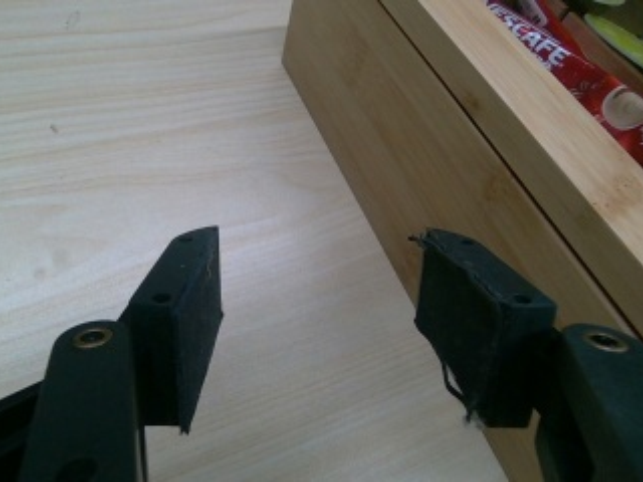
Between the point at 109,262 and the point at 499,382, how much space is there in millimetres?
140

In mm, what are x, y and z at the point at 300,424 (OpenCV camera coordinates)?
(-8, 63, 148)

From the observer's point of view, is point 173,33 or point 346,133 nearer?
point 346,133

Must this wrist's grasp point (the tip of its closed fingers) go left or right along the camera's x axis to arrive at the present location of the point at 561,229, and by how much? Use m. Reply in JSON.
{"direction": "right", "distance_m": 0.060}

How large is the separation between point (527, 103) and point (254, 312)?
112 mm

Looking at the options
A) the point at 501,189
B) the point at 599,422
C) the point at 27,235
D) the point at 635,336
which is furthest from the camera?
the point at 27,235

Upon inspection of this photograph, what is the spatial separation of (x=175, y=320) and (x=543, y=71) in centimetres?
12.5

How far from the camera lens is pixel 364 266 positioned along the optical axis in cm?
18.6

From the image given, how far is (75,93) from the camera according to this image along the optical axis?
0.199 meters

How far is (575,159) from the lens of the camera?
113mm

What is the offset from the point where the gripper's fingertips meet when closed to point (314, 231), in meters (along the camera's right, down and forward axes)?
(-0.003, -0.011, 0.076)

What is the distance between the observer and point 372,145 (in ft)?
0.595

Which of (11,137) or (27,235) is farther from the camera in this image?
(11,137)

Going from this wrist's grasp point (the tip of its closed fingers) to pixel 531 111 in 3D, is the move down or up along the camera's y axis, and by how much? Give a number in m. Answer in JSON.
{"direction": "up", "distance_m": 0.042}

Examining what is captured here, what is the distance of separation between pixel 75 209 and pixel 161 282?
0.117 m

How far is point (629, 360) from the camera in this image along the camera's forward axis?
0.067 meters

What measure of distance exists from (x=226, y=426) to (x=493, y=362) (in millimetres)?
98

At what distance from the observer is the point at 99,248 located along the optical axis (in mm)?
163

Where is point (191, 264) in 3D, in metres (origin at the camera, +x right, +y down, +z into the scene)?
(-0.026, 0.005, 0.085)

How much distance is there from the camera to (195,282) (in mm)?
80

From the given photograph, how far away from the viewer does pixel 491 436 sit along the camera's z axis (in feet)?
0.519

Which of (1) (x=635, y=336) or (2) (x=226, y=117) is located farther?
(2) (x=226, y=117)

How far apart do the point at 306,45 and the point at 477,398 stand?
0.607 ft

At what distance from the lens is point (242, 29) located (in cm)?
25.1

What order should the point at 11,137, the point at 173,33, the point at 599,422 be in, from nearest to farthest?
the point at 599,422
the point at 11,137
the point at 173,33

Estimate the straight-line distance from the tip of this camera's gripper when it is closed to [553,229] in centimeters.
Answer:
6.0

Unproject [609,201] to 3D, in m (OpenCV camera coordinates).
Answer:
(0.067, -0.009, 0.108)
